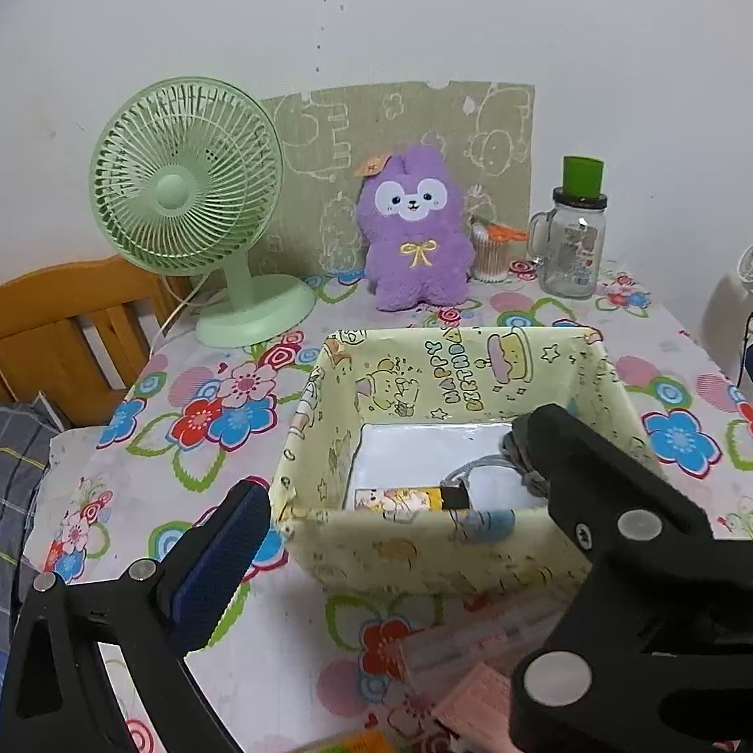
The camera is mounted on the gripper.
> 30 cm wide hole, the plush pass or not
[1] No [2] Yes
[2] Yes
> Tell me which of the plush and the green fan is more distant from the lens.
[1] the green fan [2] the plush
[2] the plush
